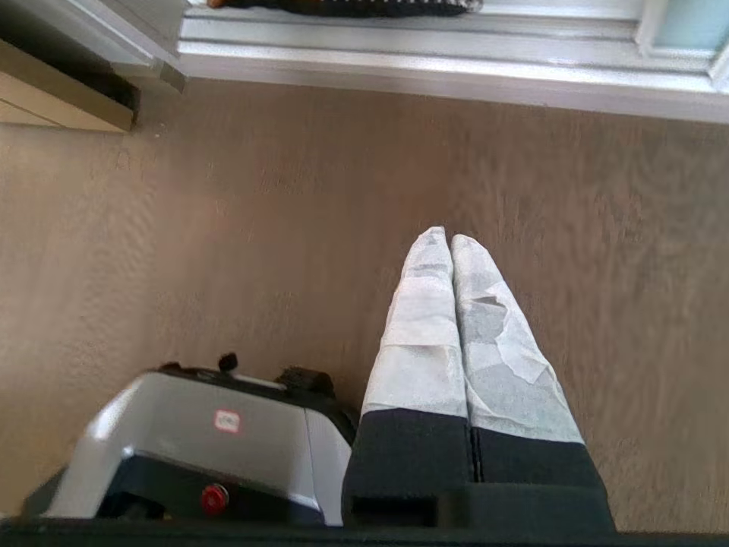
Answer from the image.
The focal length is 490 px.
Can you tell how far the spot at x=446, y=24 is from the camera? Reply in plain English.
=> From the lens, the spot at x=446, y=24 is about 72.8 cm away.
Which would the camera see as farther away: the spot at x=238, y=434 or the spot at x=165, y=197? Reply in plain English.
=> Of the spot at x=238, y=434 and the spot at x=165, y=197, the more remote from the camera is the spot at x=165, y=197.
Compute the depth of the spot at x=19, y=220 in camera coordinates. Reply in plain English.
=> From where the picture was taken, the spot at x=19, y=220 is about 105.1 cm away.
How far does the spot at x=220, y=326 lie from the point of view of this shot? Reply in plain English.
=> The z-distance from the camera to the spot at x=220, y=326 is 87.8 cm.
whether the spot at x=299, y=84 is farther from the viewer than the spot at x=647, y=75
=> yes
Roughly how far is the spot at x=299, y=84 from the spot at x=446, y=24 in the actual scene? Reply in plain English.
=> The distance separating the spot at x=299, y=84 and the spot at x=446, y=24 is roughly 28.0 cm.
